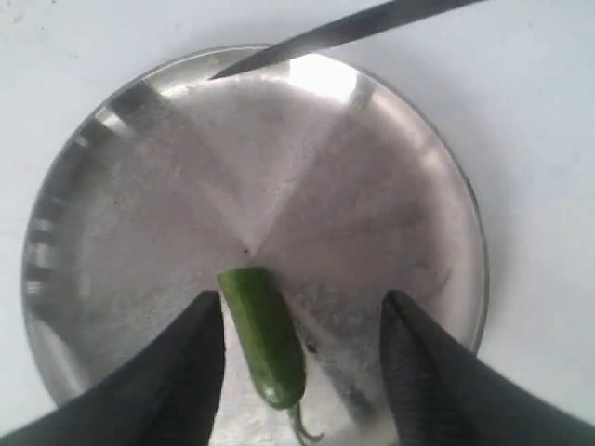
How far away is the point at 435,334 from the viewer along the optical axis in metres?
0.093

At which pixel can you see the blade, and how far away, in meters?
[344,32], 0.296 meters

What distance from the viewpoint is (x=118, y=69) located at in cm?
31.3

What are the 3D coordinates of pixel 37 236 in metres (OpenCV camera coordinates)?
(-0.155, 0.020, 0.277)

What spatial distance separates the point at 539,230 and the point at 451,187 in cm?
5.2

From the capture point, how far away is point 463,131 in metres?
0.270

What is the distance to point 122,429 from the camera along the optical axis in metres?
0.062

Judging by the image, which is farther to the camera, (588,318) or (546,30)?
(546,30)

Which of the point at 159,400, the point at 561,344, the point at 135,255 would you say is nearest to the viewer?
the point at 159,400

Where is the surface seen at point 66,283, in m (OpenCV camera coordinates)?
(-0.137, 0.049, 0.276)

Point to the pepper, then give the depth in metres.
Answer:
[265,335], 0.234 metres

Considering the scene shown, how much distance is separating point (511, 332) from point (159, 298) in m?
0.195

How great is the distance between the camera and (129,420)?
6.5 cm

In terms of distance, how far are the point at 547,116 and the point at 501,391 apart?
0.238 meters

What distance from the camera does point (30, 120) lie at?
0.313 meters

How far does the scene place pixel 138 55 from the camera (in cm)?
31.3

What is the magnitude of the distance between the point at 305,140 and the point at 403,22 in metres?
0.099

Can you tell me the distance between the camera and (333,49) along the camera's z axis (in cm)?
29.2

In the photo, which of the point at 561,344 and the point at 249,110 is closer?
the point at 561,344
